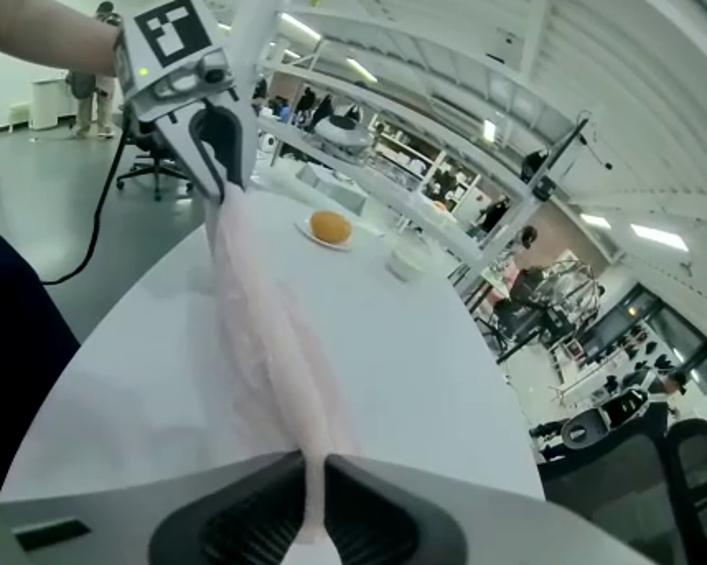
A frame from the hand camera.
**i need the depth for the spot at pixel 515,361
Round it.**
roughly 338 cm

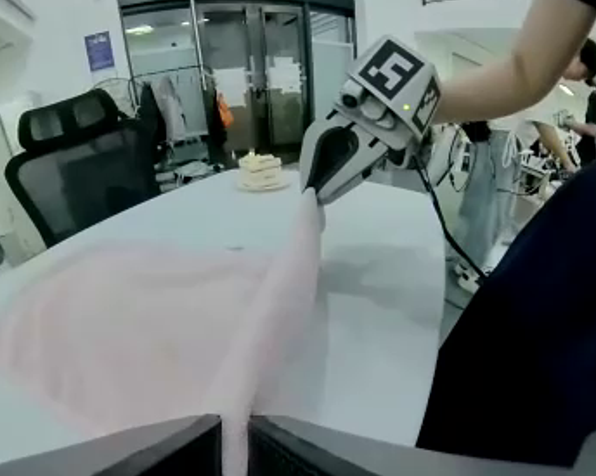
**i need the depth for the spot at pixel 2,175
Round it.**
roughly 181 cm

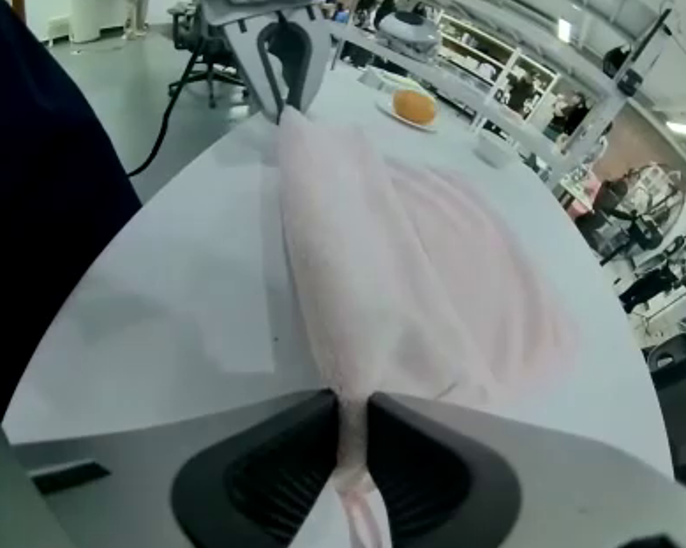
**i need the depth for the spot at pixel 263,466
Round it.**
roughly 6 cm

